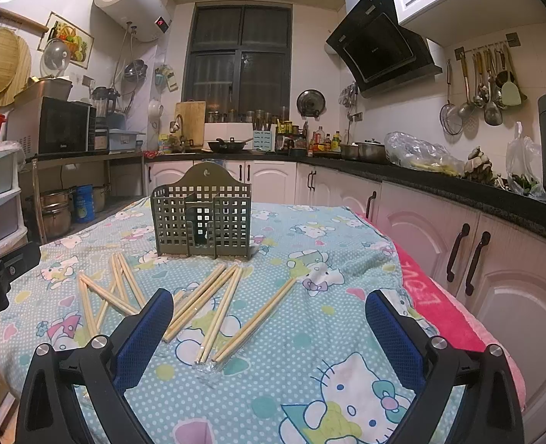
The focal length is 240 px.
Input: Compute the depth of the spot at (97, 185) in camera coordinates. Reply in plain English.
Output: 148.6 centimeters from the camera.
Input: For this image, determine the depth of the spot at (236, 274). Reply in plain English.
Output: 34.5 centimeters, roughly.
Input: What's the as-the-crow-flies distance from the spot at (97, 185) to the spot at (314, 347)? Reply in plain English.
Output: Around 197.4 centimeters.
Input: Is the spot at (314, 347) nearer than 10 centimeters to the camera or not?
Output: no
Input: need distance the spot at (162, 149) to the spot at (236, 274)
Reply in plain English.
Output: Straight line: 217.8 centimeters.
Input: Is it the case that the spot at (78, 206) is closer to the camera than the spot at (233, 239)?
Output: no
